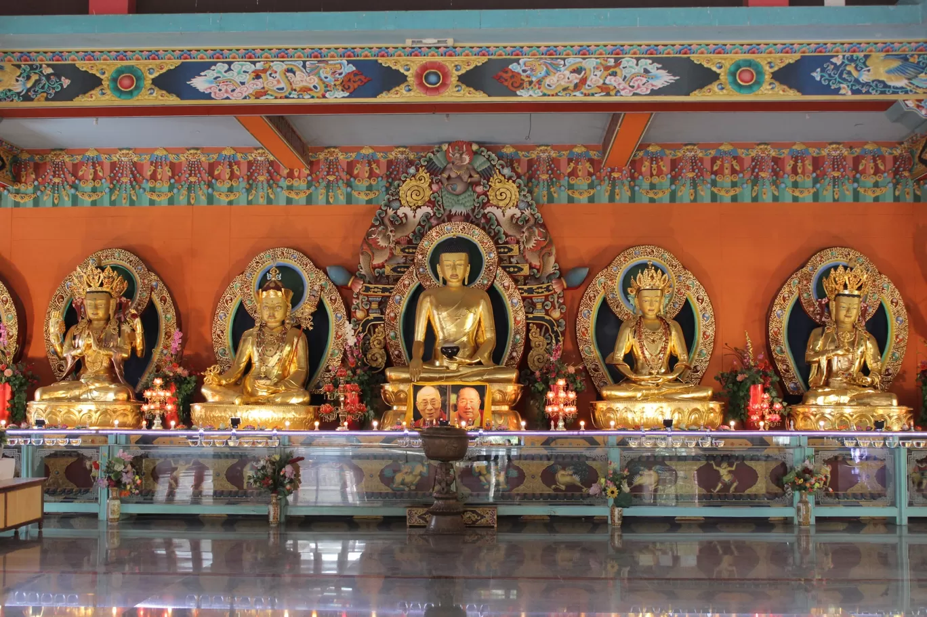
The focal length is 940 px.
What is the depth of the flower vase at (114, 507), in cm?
878.1
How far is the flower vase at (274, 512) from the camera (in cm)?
860.9
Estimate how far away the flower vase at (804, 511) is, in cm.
861.7
